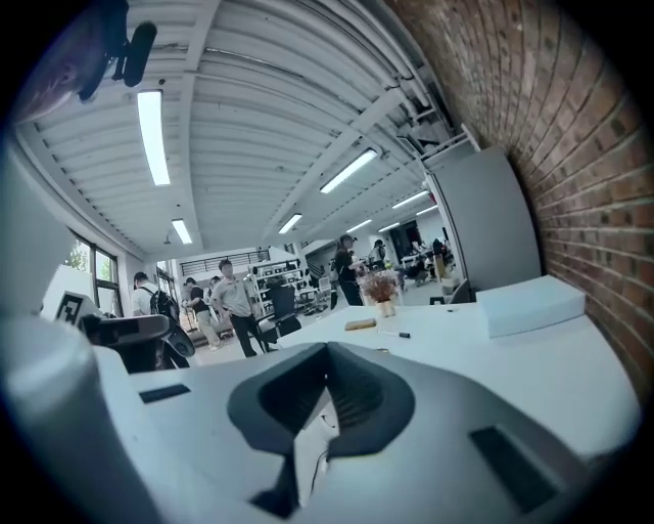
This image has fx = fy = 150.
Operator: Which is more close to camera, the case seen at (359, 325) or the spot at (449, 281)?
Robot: The case seen at (359, 325).
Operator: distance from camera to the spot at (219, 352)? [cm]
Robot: 251.8 cm.
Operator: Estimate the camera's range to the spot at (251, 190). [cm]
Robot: 256.6 cm.
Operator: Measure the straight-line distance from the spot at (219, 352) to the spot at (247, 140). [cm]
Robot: 370.4 cm.
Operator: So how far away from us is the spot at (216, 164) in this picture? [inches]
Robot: 65.0 in.
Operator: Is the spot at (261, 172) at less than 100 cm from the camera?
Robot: No.
